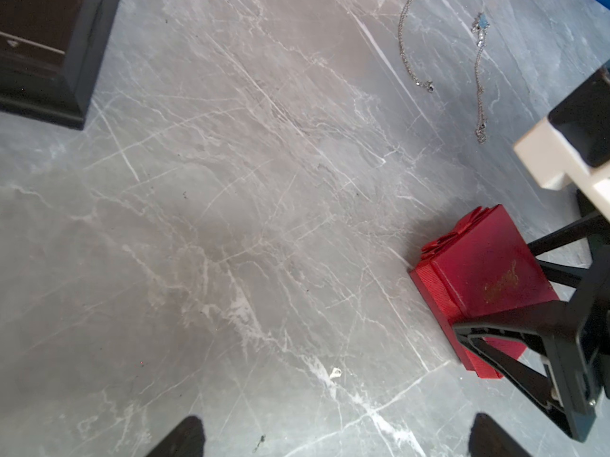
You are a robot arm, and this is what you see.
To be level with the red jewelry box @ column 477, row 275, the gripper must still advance 12.2 centimeters.
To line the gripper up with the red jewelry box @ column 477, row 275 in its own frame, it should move 9.3 centimeters right and 2.3 centimeters down.
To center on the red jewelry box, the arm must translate right.
